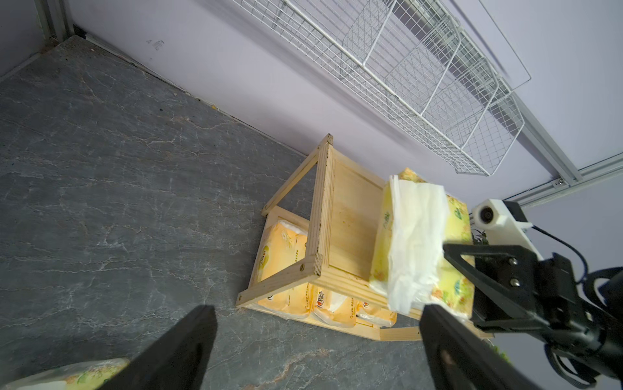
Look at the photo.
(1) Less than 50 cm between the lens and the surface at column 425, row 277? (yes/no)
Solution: yes
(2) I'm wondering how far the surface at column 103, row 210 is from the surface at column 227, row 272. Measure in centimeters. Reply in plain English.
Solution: The direct distance between the surface at column 227, row 272 and the surface at column 103, row 210 works out to 19.4 cm.
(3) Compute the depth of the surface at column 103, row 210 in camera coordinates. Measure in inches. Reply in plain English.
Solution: The depth of the surface at column 103, row 210 is 12.2 in.
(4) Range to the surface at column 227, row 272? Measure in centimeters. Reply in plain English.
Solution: Along the camera's viewing axis, the surface at column 227, row 272 is 36.5 cm out.
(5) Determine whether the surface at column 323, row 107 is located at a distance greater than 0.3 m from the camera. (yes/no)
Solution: yes
